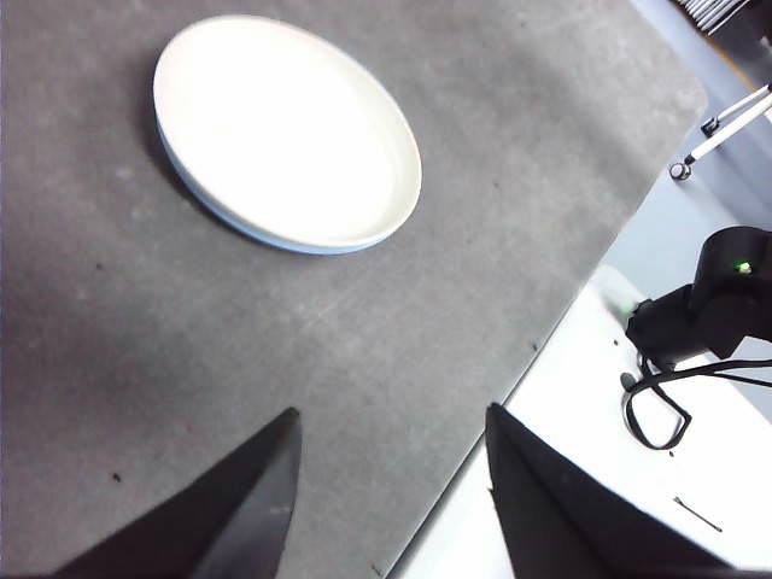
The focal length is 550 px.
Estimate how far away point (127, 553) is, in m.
0.07
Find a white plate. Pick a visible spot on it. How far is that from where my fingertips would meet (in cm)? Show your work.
Where the fingertips would meet: pixel (399, 421), depth ~ 12.3 cm
White plate: pixel (287, 132), depth ~ 43.1 cm
Forward = object depth - fingertip depth = 43.1 - 12.3 = 30.8 cm
Right of the fingertips ~ -8.5 cm
Down from the fingertips ~ -15.4 cm
Total distance = sqrt(forward**2 + right**2 + down**2) = sqrt(30.8**2 + (-8.5)**2 + (-15.4)**2) = 35.5 cm
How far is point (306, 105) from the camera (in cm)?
45.1
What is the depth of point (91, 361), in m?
0.31
